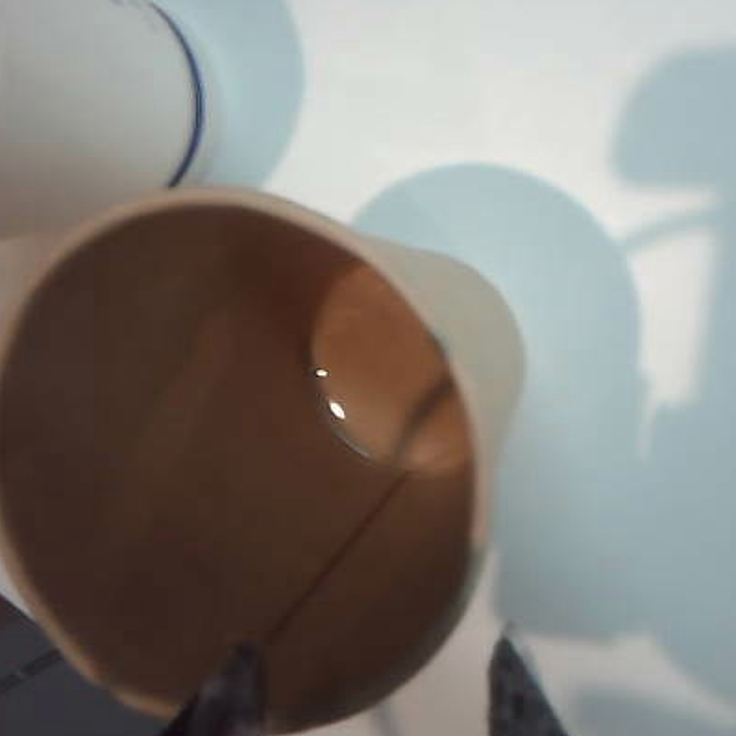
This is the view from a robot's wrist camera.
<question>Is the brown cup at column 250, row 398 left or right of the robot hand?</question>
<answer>left</answer>
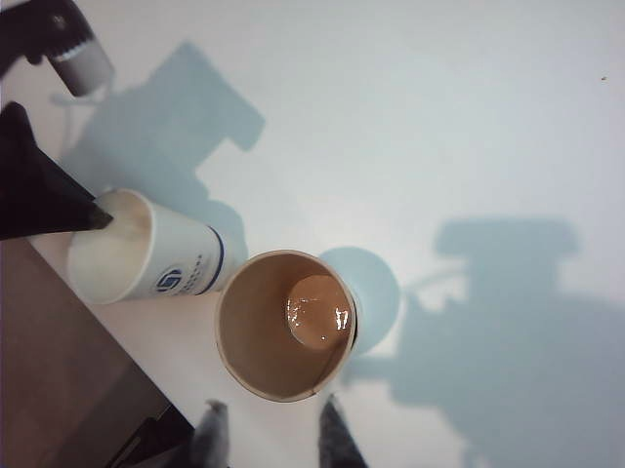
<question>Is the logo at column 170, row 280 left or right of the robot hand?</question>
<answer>left</answer>
